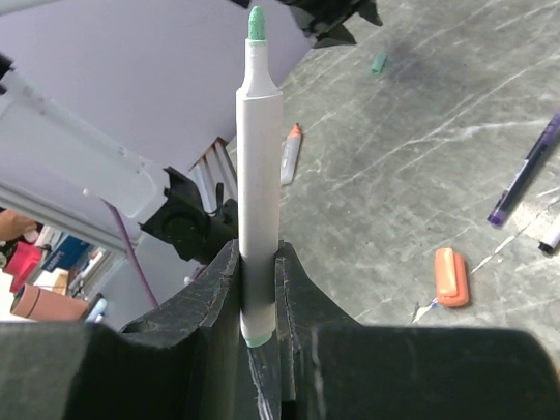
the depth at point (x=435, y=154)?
41 cm
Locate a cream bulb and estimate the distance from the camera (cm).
Not in this picture
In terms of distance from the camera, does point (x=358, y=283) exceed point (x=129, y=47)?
No
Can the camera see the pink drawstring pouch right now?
No
